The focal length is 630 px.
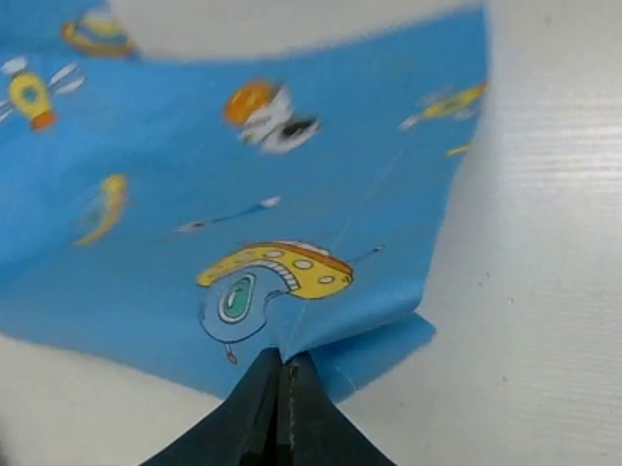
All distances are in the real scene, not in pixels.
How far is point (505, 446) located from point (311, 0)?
0.29 meters

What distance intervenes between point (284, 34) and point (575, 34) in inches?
6.86

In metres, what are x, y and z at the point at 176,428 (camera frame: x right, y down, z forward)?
(-0.091, 0.133, 0.415)

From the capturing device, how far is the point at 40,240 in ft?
1.35

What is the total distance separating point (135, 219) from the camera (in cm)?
38.4

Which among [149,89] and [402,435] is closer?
[402,435]

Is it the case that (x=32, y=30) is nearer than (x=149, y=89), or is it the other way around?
(x=149, y=89)

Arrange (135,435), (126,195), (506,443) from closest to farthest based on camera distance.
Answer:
(506,443) < (126,195) < (135,435)

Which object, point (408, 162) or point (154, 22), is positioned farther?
point (154, 22)

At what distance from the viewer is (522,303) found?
34.4cm

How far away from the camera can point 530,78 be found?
0.35 m

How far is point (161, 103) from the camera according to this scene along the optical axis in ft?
1.33

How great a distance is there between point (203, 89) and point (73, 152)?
97mm

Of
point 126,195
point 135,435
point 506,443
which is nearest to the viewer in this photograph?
point 506,443

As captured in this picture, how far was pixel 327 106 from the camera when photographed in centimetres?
37.8

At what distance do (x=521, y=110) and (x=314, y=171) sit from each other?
0.394 feet

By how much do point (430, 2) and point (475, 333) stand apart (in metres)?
0.20

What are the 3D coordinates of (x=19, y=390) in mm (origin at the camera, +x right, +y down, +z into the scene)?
(-222, 121, 468)

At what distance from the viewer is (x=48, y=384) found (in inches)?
18.03

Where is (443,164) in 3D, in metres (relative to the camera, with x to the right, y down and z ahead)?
(0.071, -0.037, 0.341)

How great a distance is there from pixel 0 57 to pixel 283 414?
437 mm

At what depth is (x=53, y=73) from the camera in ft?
1.44

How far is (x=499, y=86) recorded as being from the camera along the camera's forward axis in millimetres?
360
